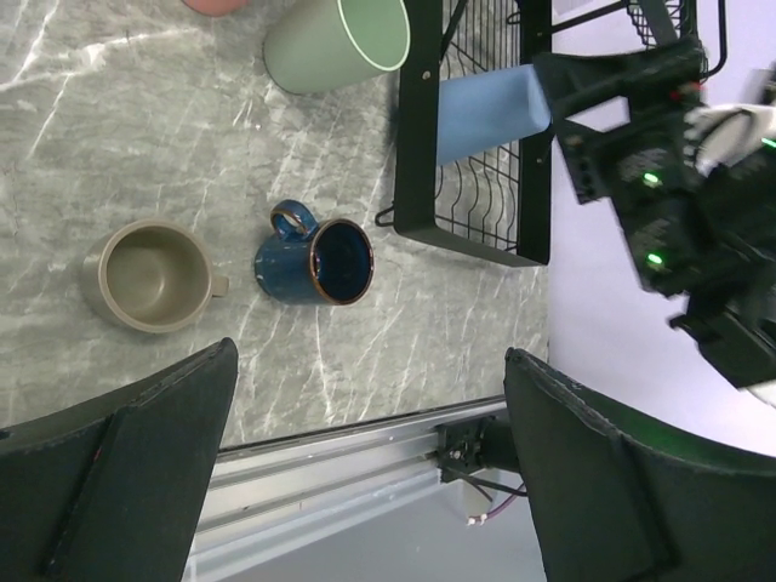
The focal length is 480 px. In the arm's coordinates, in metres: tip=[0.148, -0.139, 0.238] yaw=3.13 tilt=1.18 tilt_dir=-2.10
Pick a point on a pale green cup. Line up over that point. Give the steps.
Pale green cup: pixel (327, 45)
Where the gripper would land: (96, 330)
Offset right in the image ≈ 0.111 m
Offset up in the image ≈ 0.203 m
Image right, in the arm's axes = (cos(yaw), sin(yaw)) = (cos(3.13), sin(3.13)) = (-1.000, 0.012)
Image up, in the arm's axes = (-sin(yaw), cos(yaw)) = (-0.012, -1.000)
Move = offset right * image right + offset up * image up = 0.111 * (-1.000, 0.012) + 0.203 * (-0.012, -1.000) = (-0.113, -0.202) m
New position = tip + move = (0.148, -0.139) + (-0.113, -0.202) = (0.035, -0.341) m
Length of the move = sqrt((-0.113)^2 + (-0.202)^2) = 0.231 m
Lined up before moving (within 0.02 m)? 0.231 >= 0.02, so no
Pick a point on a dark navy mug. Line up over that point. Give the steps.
Dark navy mug: pixel (313, 263)
Where the gripper would land: (96, 330)
Offset right in the image ≈ 0.107 m
Offset up in the image ≈ 0.047 m
Image right, in the arm's axes = (cos(yaw), sin(yaw)) = (cos(3.13), sin(3.13)) = (-1.000, 0.012)
Image up, in the arm's axes = (-sin(yaw), cos(yaw)) = (-0.012, -1.000)
Move = offset right * image right + offset up * image up = 0.107 * (-1.000, 0.012) + 0.047 * (-0.012, -1.000) = (-0.108, -0.046) m
New position = tip + move = (0.148, -0.139) + (-0.108, -0.046) = (0.040, -0.185) m
Length of the move = sqrt((-0.108)^2 + (-0.046)^2) = 0.117 m
Lined up before moving (within 0.02 m)? 0.117 >= 0.02, so no
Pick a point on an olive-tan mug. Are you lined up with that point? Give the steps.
Olive-tan mug: pixel (149, 279)
Where the gripper would land: (96, 330)
Offset right in the image ≈ 0.028 m
Offset up in the image ≈ 0.034 m
Image right, in the arm's axes = (cos(yaw), sin(yaw)) = (cos(3.13), sin(3.13)) = (-1.000, 0.012)
Image up, in the arm's axes = (-sin(yaw), cos(yaw)) = (-0.012, -1.000)
Move = offset right * image right + offset up * image up = 0.028 * (-1.000, 0.012) + 0.034 * (-0.012, -1.000) = (-0.028, -0.034) m
New position = tip + move = (0.148, -0.139) + (-0.028, -0.034) = (0.120, -0.173) m
Length of the move = sqrt((-0.028)^2 + (-0.034)^2) = 0.044 m
Lined up (within 0.02 m)? 0.044 >= 0.02, so no
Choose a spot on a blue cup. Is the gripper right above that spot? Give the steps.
Blue cup: pixel (494, 108)
Where the gripper would land: (96, 330)
Offset right in the image ≈ 0.280 m
Offset up in the image ≈ 0.205 m
Image right, in the arm's axes = (cos(yaw), sin(yaw)) = (cos(3.13), sin(3.13)) = (-1.000, 0.012)
Image up, in the arm's axes = (-sin(yaw), cos(yaw)) = (-0.012, -1.000)
Move = offset right * image right + offset up * image up = 0.280 * (-1.000, 0.012) + 0.205 * (-0.012, -1.000) = (-0.282, -0.202) m
New position = tip + move = (0.148, -0.139) + (-0.282, -0.202) = (-0.134, -0.341) m
Length of the move = sqrt((-0.282)^2 + (-0.202)^2) = 0.347 m
Lined up (within 0.02 m)? 0.347 >= 0.02, so no
